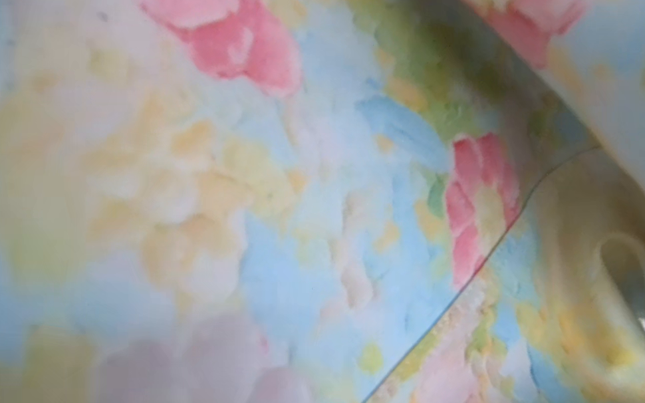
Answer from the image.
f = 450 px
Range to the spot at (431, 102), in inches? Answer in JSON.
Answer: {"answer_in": 4.6}
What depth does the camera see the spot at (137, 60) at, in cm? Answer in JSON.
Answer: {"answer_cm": 8.2}
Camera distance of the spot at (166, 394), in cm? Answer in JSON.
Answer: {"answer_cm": 7.8}
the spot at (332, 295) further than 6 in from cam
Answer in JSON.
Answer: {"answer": false}
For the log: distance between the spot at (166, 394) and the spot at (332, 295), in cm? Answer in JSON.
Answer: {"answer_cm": 3.7}
